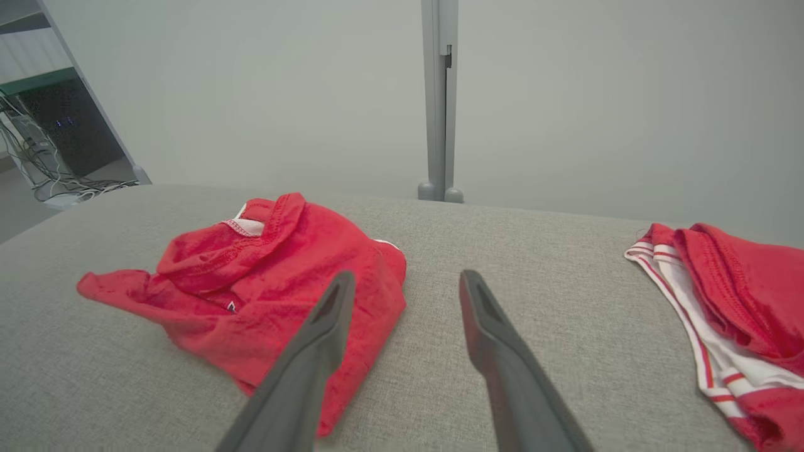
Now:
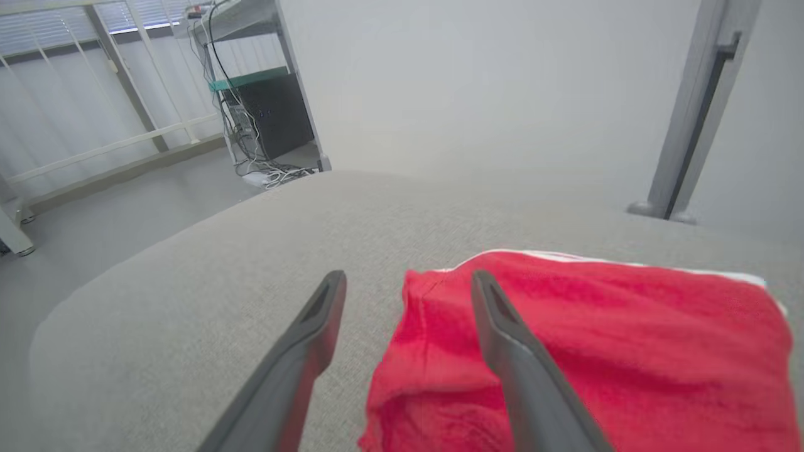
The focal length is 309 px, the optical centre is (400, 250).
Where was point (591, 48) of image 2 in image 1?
[356, 58]
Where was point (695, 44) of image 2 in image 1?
[426, 55]
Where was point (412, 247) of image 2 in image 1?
hidden
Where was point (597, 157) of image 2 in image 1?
[385, 150]
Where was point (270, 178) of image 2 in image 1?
[81, 199]
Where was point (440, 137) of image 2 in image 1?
[254, 140]
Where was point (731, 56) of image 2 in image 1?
[449, 65]
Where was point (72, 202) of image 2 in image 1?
out of view
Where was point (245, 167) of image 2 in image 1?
[47, 189]
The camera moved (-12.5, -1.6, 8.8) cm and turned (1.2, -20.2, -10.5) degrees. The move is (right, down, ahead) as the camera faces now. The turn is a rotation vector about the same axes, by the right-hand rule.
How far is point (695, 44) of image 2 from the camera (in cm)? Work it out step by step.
Match in image 1: (426, 55)
Lens distortion: too large to triangulate
Estimated depth ≈ 41.8 cm
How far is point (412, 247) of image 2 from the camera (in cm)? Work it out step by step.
Match in image 1: hidden, so can't triangulate
Estimated depth ≈ 30.0 cm
